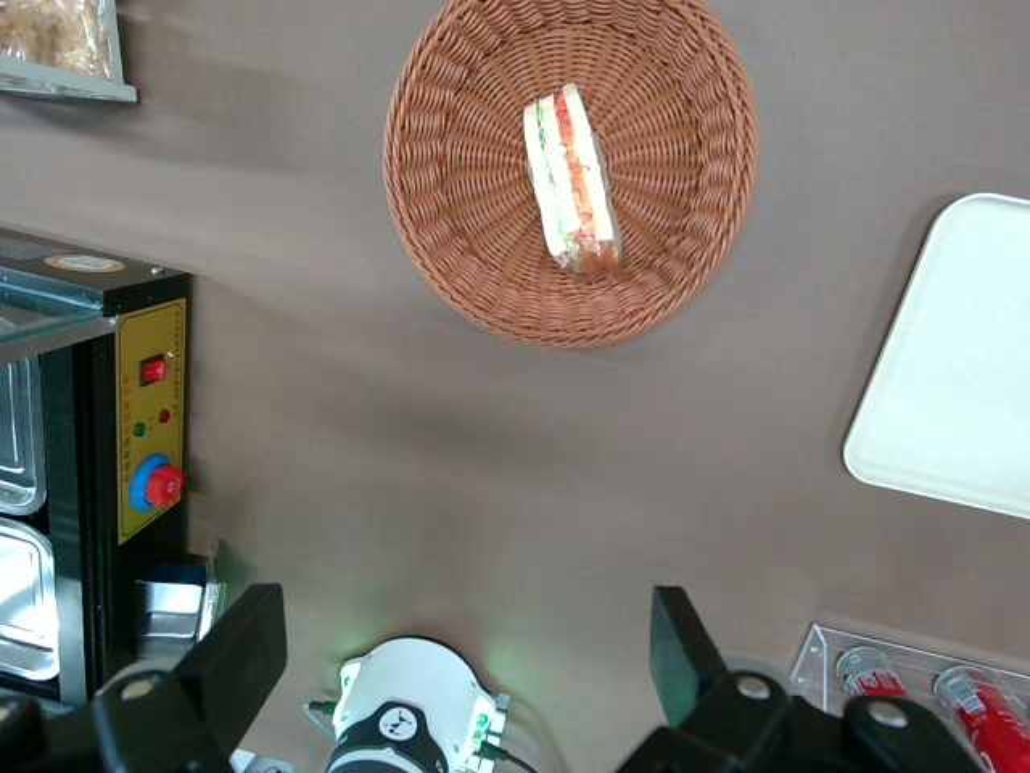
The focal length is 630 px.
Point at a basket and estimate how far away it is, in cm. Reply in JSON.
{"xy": [469, 243], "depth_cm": 56.0}
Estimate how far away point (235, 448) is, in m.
0.672
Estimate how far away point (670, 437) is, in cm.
60.4
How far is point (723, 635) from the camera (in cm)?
66.9
